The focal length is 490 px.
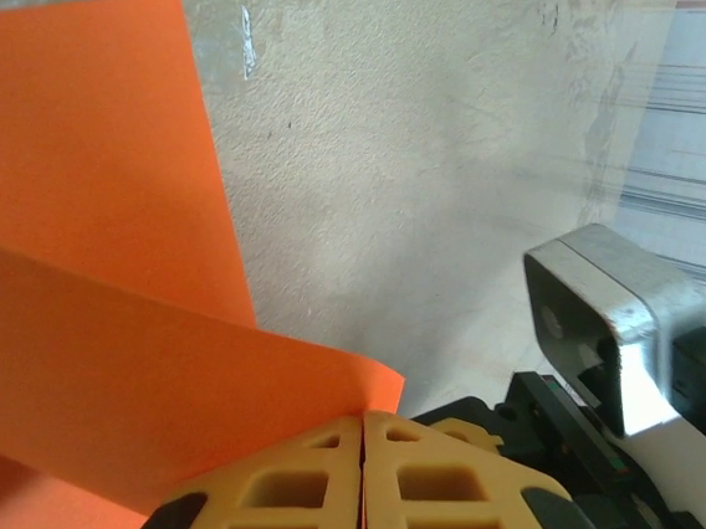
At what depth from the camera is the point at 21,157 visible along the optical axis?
6.5cm

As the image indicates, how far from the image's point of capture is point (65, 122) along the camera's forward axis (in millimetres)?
68

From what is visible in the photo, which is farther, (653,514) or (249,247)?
(653,514)

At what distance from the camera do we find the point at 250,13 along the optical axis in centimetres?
8.9

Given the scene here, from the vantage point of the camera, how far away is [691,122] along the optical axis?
0.528 meters

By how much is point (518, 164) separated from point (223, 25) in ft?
0.593

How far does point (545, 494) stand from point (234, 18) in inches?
3.57

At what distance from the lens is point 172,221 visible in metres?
0.086

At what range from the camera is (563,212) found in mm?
339

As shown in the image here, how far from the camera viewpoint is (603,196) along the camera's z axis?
452mm

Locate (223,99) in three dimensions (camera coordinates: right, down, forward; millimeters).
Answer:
(-24, -31, 90)

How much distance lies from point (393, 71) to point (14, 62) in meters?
0.091

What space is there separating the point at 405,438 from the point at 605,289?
6.2 centimetres

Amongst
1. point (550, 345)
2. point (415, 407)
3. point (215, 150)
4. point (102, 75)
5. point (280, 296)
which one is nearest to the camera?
point (102, 75)

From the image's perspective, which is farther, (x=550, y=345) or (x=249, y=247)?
(x=550, y=345)

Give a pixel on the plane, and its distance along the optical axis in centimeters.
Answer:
(88, 373), 6.1 centimeters

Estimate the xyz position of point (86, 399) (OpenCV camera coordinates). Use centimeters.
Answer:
(-3.4, 1.7, 6.2)

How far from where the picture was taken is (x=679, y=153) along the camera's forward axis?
1.776 feet
